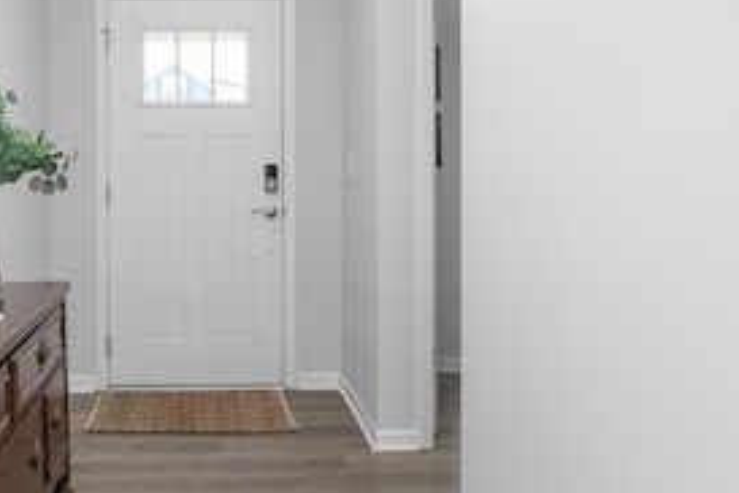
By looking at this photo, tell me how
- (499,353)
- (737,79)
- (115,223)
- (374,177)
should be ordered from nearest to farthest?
(737,79), (499,353), (374,177), (115,223)

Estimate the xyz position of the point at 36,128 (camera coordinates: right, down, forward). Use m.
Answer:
(-1.51, -0.53, 3.83)

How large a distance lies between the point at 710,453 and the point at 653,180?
1.40ft

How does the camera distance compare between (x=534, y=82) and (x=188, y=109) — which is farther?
(x=188, y=109)

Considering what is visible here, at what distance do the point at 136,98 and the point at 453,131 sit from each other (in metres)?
1.80

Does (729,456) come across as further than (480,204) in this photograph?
No

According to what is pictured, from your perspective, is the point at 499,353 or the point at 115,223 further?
the point at 115,223

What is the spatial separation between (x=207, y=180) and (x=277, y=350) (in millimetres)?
948

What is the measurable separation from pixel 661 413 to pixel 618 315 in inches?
7.8

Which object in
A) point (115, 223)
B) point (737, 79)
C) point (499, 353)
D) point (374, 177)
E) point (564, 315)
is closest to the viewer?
point (737, 79)

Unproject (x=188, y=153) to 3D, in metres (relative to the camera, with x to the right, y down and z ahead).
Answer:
(-0.93, -0.48, 4.44)

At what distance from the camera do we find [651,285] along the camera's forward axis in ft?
5.17

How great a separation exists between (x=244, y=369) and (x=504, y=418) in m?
2.52

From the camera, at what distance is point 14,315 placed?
5.07ft

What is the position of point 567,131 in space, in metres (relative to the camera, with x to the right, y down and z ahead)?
(0.39, -0.24, 1.88)

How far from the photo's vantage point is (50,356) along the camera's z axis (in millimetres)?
1772

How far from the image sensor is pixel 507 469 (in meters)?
2.28

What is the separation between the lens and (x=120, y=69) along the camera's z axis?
4315 millimetres

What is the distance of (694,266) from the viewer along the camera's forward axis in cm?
145

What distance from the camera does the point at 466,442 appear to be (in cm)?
261

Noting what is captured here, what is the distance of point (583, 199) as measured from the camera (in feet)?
5.96

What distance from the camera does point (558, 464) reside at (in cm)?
197

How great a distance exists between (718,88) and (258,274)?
3398 mm
